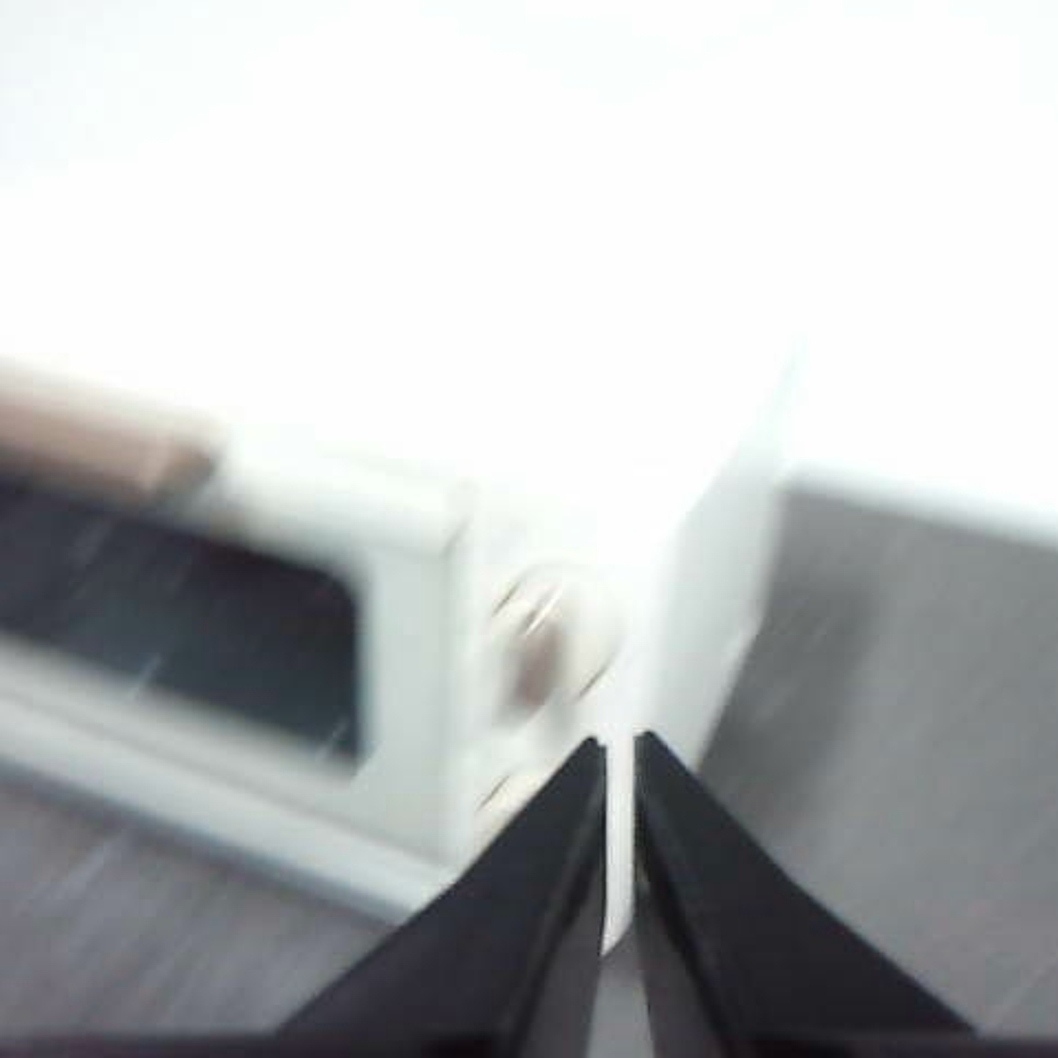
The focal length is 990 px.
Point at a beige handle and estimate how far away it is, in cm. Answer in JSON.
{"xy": [80, 441], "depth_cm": 28.7}
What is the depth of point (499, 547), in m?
0.285
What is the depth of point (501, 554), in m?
0.286
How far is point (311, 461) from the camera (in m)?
0.293
